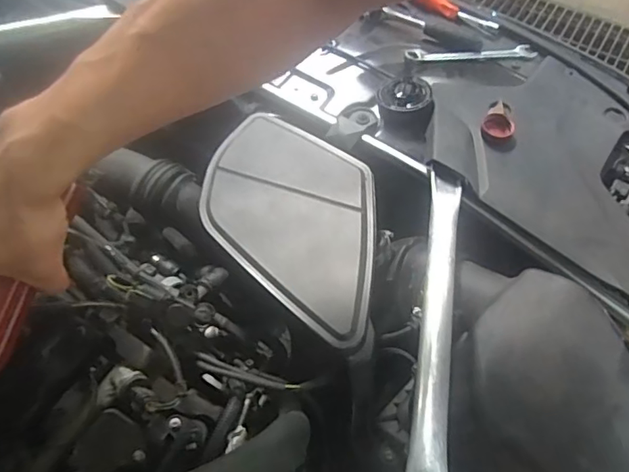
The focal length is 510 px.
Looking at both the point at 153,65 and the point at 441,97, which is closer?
the point at 153,65

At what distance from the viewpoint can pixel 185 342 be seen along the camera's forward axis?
55.2cm

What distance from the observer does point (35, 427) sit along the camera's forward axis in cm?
47.8

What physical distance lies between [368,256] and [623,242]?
0.289 metres

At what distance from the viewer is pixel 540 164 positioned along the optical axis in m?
0.608

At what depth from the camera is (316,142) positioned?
2.111 feet

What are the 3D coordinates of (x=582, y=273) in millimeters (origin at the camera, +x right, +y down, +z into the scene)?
(296, 41, 532)

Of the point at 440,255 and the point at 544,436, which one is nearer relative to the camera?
the point at 544,436

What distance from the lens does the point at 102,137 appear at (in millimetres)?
370

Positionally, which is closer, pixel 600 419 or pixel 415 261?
pixel 600 419

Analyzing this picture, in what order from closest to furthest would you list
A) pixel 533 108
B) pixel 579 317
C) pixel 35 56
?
pixel 579 317 < pixel 533 108 < pixel 35 56

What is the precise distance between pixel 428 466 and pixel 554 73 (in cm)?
59.6

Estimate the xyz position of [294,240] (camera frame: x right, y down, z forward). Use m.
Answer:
(-0.019, 0.005, 0.558)

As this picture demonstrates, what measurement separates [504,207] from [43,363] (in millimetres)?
485

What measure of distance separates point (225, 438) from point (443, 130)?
42.8 cm

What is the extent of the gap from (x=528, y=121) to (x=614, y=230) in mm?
181

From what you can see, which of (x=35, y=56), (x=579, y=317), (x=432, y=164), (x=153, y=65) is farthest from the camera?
(x=35, y=56)

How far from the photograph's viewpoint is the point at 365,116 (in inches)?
26.94

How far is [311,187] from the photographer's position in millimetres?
602

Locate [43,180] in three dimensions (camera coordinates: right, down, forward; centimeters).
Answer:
(-17.5, -3.6, 36.7)

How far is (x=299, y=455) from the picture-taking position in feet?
1.532

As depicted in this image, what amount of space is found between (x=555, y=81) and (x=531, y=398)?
0.494 metres

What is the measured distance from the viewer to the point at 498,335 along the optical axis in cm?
46.1
